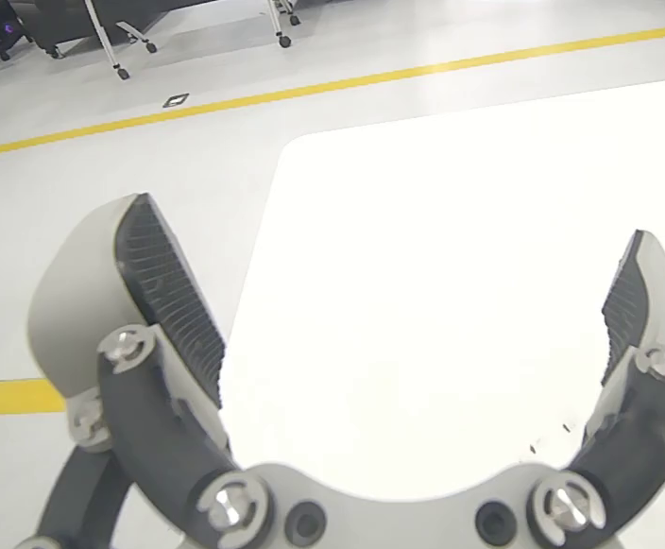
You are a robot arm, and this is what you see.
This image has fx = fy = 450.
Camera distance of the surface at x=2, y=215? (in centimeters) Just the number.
209.5
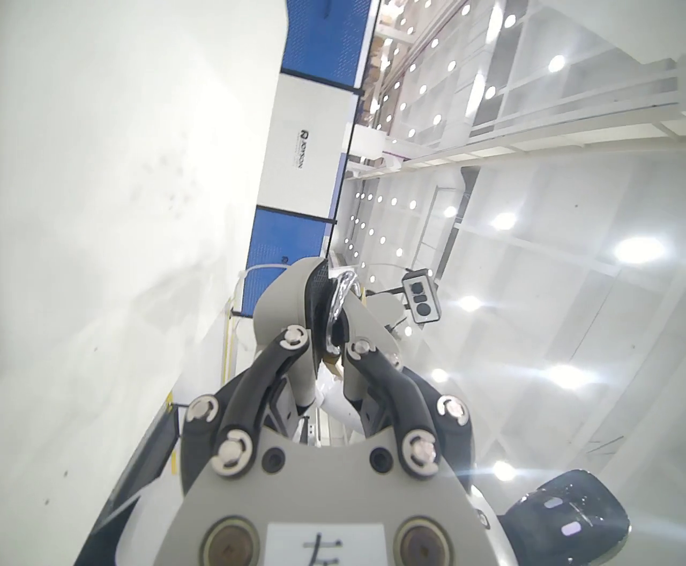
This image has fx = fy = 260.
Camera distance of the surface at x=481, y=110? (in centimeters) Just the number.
421.4
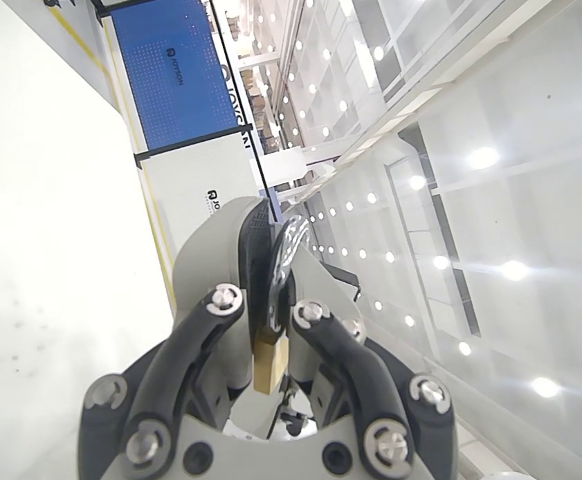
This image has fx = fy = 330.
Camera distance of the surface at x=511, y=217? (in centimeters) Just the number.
403.8
